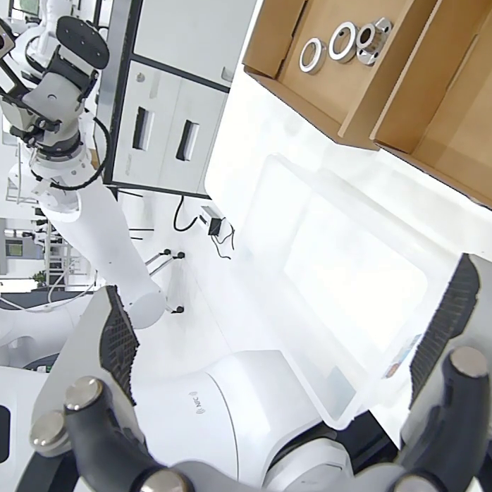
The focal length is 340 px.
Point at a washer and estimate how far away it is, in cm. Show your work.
Position in the image: (344, 37)
Opposite edges: (341, 63), (344, 22)
Size in pixels = sqrt((344 - 341)^2 + (63 - 22)^2) = 41 px
Real size ≈ 5.7 cm
Distance from the camera = focal length * real size / size in pixels = 340 * 5.7 / 41 = 47.3 cm
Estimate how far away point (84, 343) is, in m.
0.091
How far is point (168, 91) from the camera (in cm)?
88.9
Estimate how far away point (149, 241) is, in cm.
380.1
